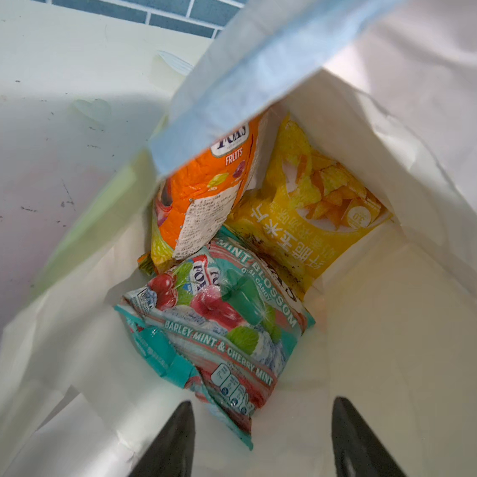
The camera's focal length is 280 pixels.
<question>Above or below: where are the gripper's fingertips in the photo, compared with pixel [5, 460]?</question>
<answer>above</answer>
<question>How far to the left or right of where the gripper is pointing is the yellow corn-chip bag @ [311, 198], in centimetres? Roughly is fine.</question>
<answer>right: 5 centimetres</answer>
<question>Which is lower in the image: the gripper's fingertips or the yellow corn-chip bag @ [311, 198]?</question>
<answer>the gripper's fingertips</answer>
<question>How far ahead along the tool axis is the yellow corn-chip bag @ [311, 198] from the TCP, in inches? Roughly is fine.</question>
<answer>7 inches</answer>
